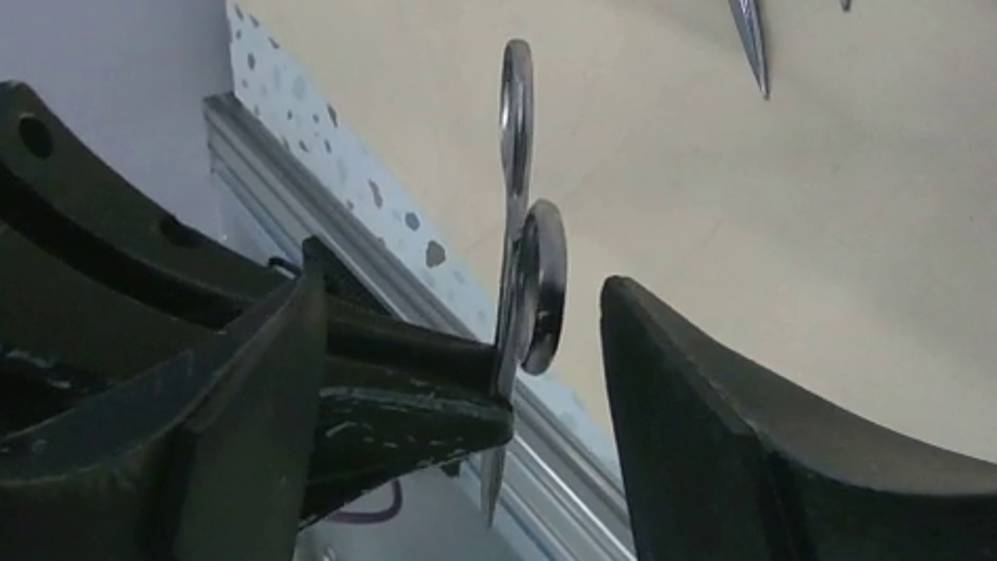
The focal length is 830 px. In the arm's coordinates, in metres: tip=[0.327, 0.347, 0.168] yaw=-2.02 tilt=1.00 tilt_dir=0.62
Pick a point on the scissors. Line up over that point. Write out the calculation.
Scissors: pixel (544, 265)
Where the gripper would land: (901, 119)
Gap right in the picture ≈ 0.010 m, ignoring height (the point only appears left of the landing spot because of the viewpoint)
Gap up in the picture ≈ 0.008 m, ignoring height (the point only appears below the landing spot because of the viewpoint)
Picture right, in the arm's axes = (cos(yaw), sin(yaw)) = (cos(-2.02), sin(-2.02)) = (-0.434, -0.901)
Picture up, in the arm's axes = (-sin(yaw), cos(yaw)) = (0.901, -0.434)
Move = gap right × picture right + gap up × picture up = 0.010 × (-0.434, -0.901) + 0.008 × (0.901, -0.434) = (0.003, -0.012) m
New position = tip + move = (0.327, 0.347) + (0.003, -0.012) = (0.330, 0.335) m
Distance to move = √(0.003² + (-0.012)²) = 0.012 m
Lined up already (within 0.02 m)? 0.012 < 0.02, so yes
